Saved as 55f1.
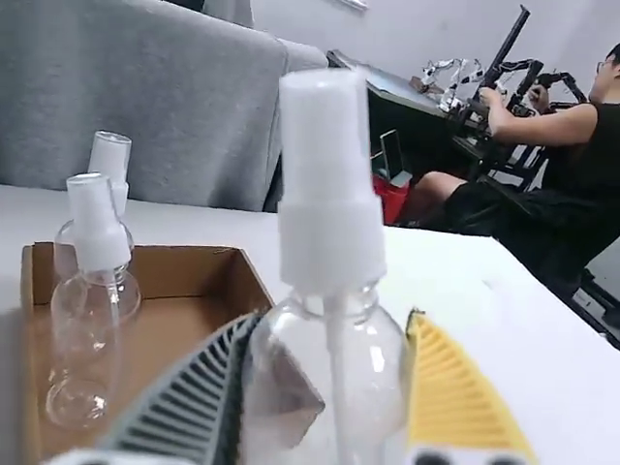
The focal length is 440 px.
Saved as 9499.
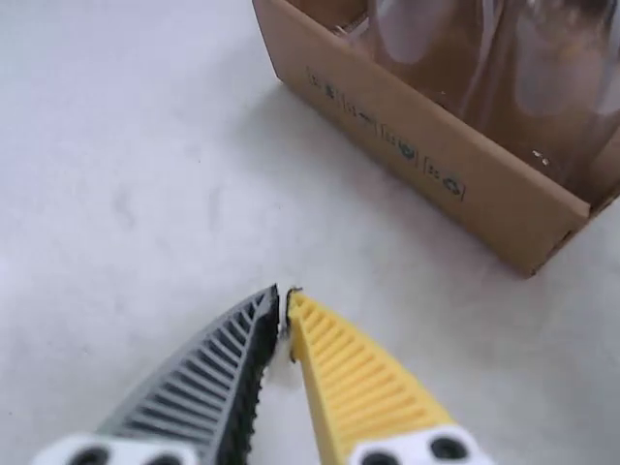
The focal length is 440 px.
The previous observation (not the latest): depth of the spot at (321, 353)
Its depth is about 9.7cm.
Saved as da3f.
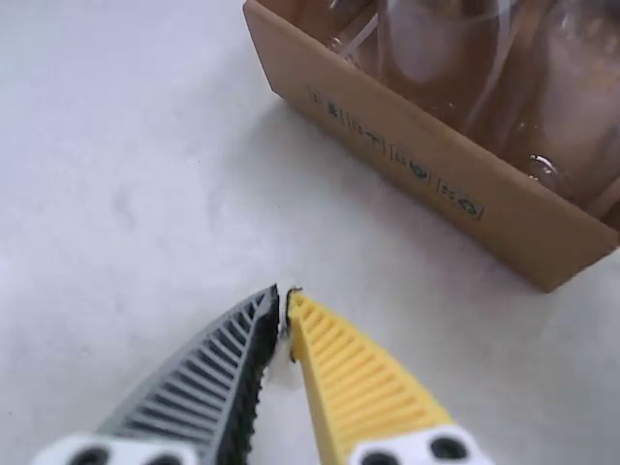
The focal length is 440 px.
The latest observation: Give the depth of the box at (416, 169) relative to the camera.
Close to 16.6cm.
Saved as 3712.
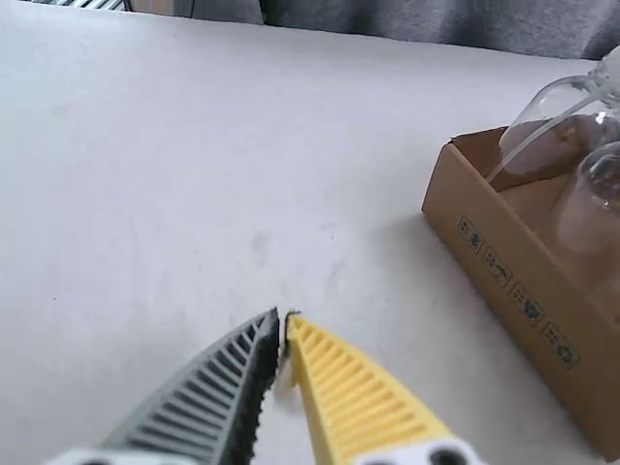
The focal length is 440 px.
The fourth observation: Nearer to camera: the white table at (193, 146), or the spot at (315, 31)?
Looks like the white table at (193, 146).
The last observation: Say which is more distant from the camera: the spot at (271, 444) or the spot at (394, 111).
I think the spot at (394, 111).
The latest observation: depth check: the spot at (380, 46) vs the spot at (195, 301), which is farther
Farther: the spot at (380, 46)
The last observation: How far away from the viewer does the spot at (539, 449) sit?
It's roughly 17.9cm from the lens.
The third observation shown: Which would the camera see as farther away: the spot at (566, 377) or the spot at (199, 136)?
Probably the spot at (199, 136).
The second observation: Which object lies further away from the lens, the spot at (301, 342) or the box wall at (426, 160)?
I think the box wall at (426, 160).
